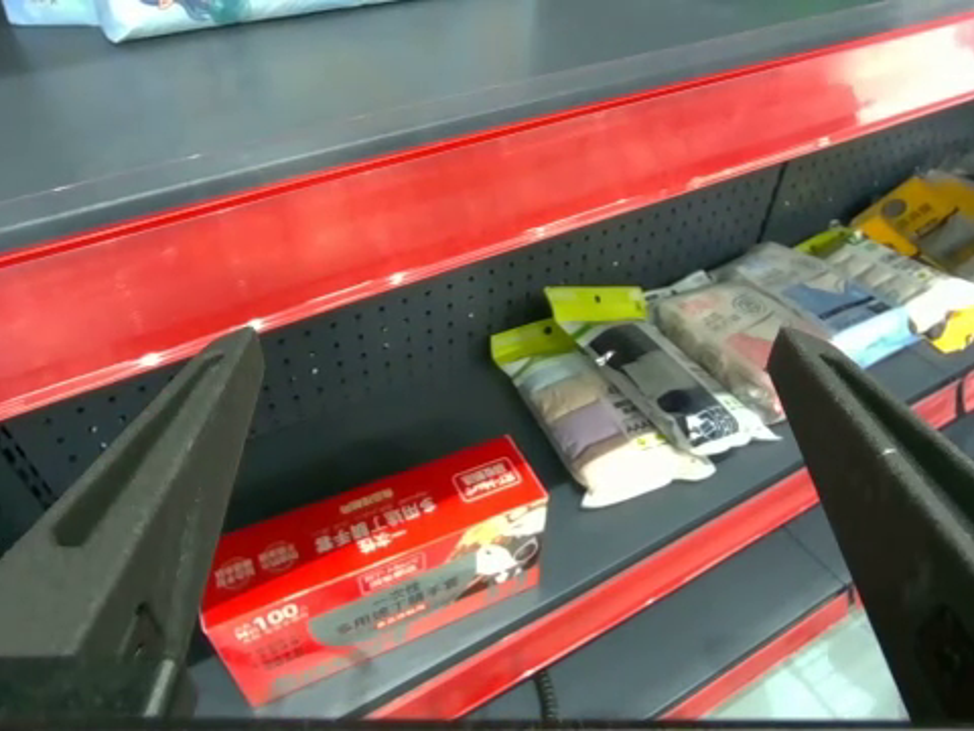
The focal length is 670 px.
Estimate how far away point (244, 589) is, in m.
0.435
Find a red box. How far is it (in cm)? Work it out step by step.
Location: (356, 571)
Opposite edges: (208, 634), (545, 493)
Size in pixels = sqrt((545 - 208)^2 + (634 - 493)^2) = 365 px
Real size ≈ 24.1 cm
Depth = focal length * real size / size in pixels = 670 * 24.1 / 365 = 44.2 cm
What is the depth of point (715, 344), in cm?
72.5
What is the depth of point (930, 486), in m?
0.091
